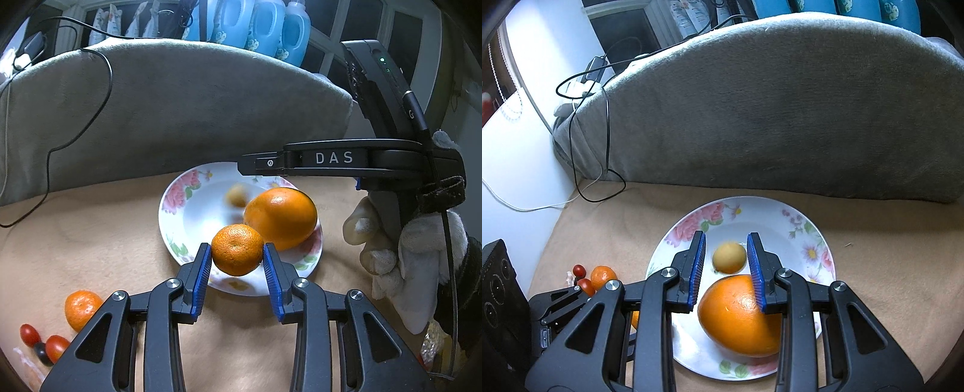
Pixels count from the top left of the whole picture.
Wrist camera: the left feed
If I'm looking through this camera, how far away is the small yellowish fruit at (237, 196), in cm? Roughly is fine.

24cm

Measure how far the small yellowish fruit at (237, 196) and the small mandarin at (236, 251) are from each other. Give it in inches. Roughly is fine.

5in

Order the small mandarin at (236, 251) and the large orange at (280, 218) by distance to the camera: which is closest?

The small mandarin

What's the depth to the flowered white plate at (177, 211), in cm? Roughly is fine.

19cm

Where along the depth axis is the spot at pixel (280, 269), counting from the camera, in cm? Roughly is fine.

9cm

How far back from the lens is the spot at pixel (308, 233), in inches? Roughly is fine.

7in

